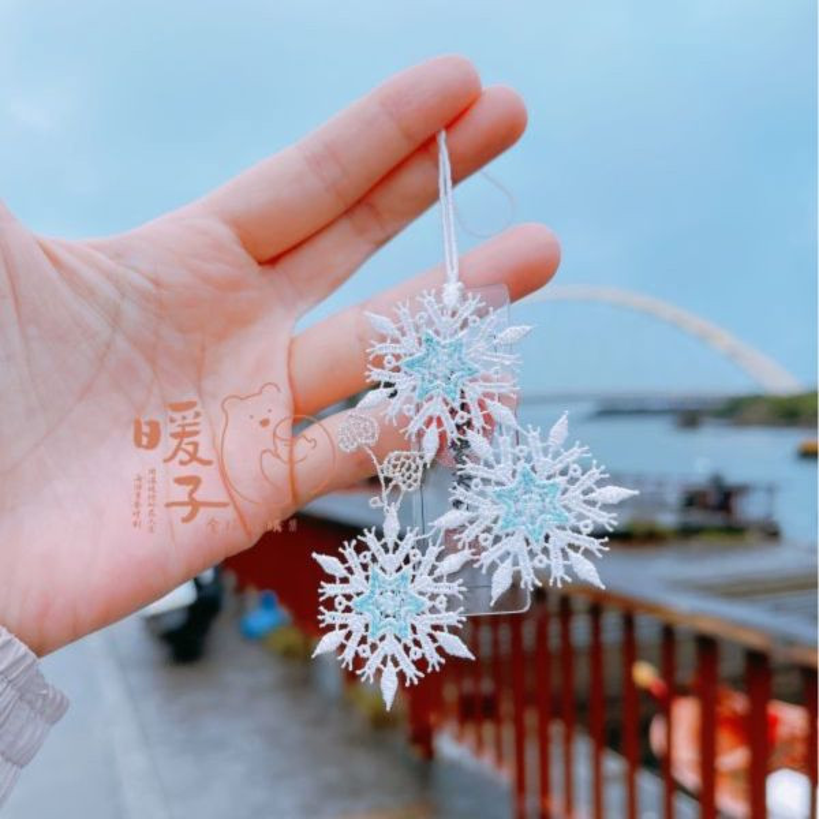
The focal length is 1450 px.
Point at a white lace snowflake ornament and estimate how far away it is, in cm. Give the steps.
Position in the image: (489, 489)
Edges: (386, 706), (444, 137)
Span in pixels = √((444 − 386)² + (706 − 137)²) = 572 px
Physical span ≈ 14.4 cm
Distance = focal length × physical span / span in pixels = 1450 × 14.4 / 572 = 36.5 cm
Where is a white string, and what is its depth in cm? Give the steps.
Position in the image: (447, 217)
Edges: (441, 131), (452, 298)
Span in pixels = √((452 − 441)² + (298 − 131)²) = 167 px
Physical span ≈ 4.3 cm
Distance = focal length × physical span / span in pixels = 1450 × 4.3 / 167 = 37.3 cm
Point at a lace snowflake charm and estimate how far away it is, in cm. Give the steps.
Position in the image: (531, 508)
Edges: (455, 483), (610, 530)
Span in pixels = √((610 − 455)² + (530 − 483)²) = 162 px
Physical span ≈ 4.1 cm
Distance = focal length × physical span / span in pixels = 1450 × 4.1 / 162 = 36.7 cm
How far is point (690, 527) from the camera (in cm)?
46.0
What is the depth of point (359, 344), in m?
0.379
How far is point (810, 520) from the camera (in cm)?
45.2
